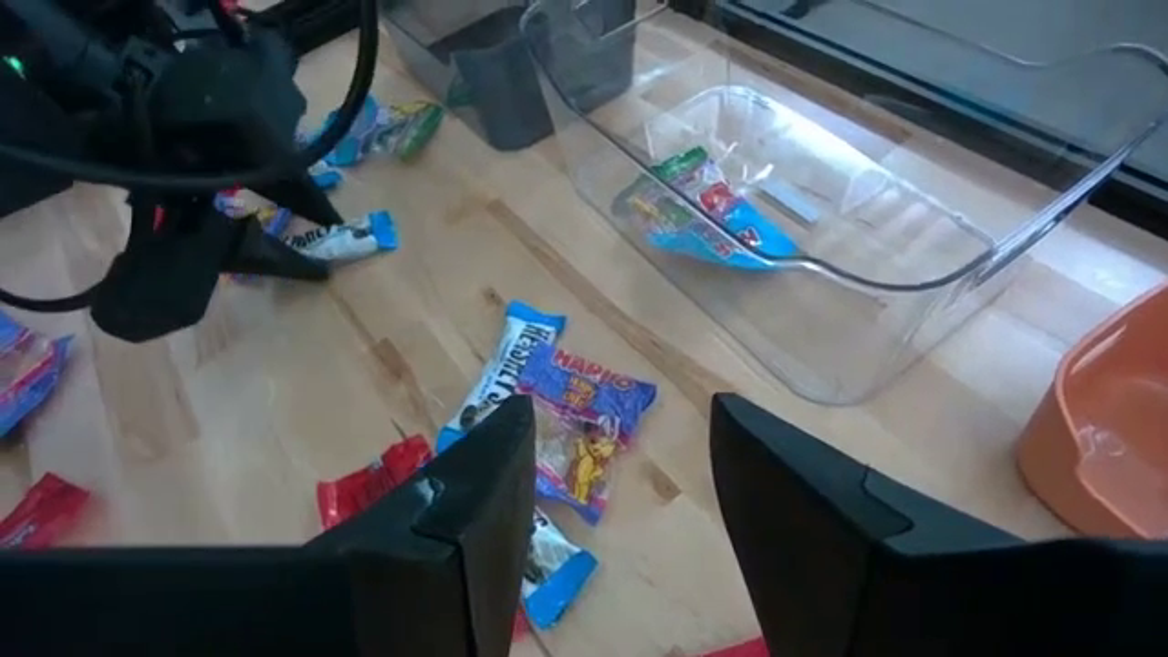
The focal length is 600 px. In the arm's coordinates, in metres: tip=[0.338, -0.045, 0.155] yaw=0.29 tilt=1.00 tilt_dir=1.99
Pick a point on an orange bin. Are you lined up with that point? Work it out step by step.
Orange bin: at (1092, 422)
Spot straight below the gripper: (688, 604)
Error right in the picture ≈ 0.176 m
Error up in the picture ≈ 0.064 m
Picture right, in the arm's axes = (cos(yaw), sin(yaw)) = (cos(0.29), sin(0.29)) = (0.958, 0.286)
Picture up, in the arm's axes = (-sin(yaw), cos(yaw)) = (-0.286, 0.958)
Move = error right * picture right + error up * picture up = 0.176 * (0.958, 0.286) + 0.064 * (-0.286, 0.958) = (0.150, 0.112) m
New position = tip + move = (0.338, -0.045) + (0.150, 0.112) = (0.488, 0.067) m
Distance to move = sqrt(0.150^2 + 0.112^2) = 0.187 m
Lined up (within 0.02 m)? 0.187 >= 0.02, so no
